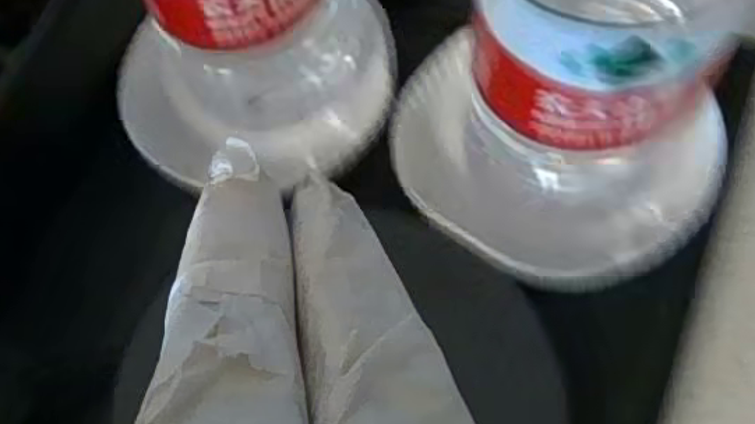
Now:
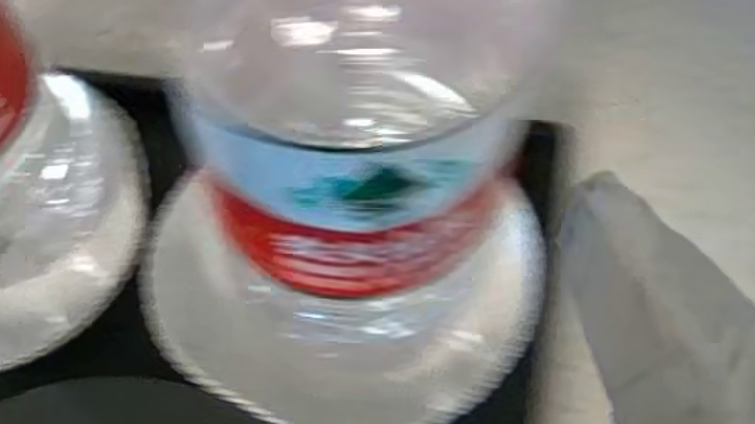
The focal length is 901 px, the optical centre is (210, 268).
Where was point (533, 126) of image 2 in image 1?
[743, 40]
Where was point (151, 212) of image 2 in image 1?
[399, 81]
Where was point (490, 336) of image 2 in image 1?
[671, 209]
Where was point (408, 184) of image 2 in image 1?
[652, 58]
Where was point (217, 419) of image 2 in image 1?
[442, 247]
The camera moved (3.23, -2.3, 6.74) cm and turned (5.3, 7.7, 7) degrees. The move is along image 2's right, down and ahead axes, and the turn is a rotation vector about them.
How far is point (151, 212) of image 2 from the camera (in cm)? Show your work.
In image 1: (399, 81)
Lens distortion: small
Corrected for the turn = (399, 81) rotated by (-5.3, -7.7, -7) degrees = (255, 155)
Parallax in x = 255 - 151 = 104 px
Pixels from centre = 255 - 210 = 45 px
Depth = (focal length * move right - pixels from centre * move ahead) / parallax = (901 * 3.23 - 45 * 6.74) / 104 = (2910.23 - 303.3) / 104 = 2606.93 / 104 = 25.1 cm
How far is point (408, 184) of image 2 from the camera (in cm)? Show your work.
In image 1: (652, 58)
Lens distortion: small
Corrected for the turn = (652, 58) rotated by (-5.3, -7.7, -7) degrees = (482, 111)
Parallax in x = 482 - 408 = 74 px
Pixels from centre = 482 - 210 = 272 px
Depth = (focal length * move right - pixels from centre * move ahead) / parallax = (901 * 3.23 - 272 * 6.74) / 74 = (2910.23 - 1833.28) / 74 = 1076.95 / 74 = 14.6 cm
